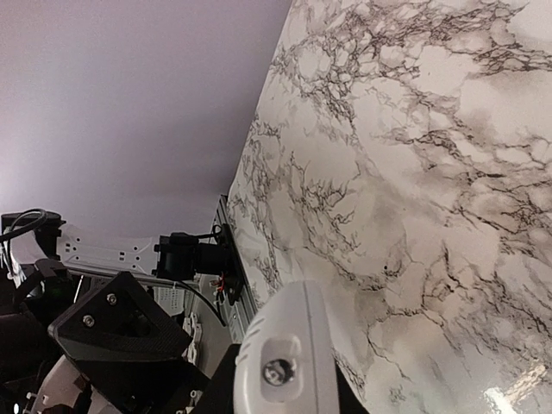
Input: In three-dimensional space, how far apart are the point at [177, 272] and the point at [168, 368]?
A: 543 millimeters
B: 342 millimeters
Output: B: 342 millimeters
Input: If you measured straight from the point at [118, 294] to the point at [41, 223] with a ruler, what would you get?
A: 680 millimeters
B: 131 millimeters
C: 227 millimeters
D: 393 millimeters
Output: D: 393 millimeters
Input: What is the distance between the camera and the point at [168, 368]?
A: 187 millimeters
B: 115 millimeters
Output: A: 187 millimeters
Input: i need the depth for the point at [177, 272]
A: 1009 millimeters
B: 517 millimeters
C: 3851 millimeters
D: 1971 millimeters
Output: B: 517 millimeters
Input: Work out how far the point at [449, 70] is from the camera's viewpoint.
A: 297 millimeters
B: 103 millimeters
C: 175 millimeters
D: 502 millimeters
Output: C: 175 millimeters
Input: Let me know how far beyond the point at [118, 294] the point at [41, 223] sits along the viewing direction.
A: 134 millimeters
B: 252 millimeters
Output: B: 252 millimeters
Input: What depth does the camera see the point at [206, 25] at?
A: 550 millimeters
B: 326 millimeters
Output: A: 550 millimeters
